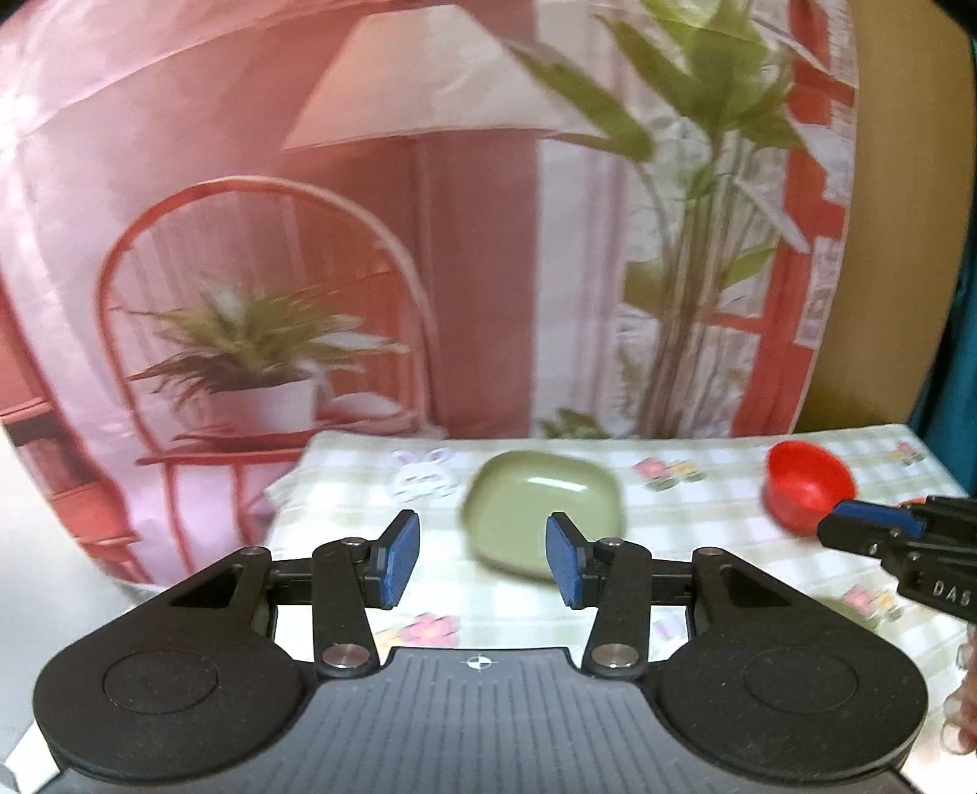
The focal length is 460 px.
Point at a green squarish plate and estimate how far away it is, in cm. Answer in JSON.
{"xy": [517, 489], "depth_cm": 43.2}
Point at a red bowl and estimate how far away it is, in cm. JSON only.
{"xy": [805, 484], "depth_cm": 40.3}
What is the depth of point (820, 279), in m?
0.413
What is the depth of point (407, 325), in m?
0.446
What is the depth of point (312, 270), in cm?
39.2
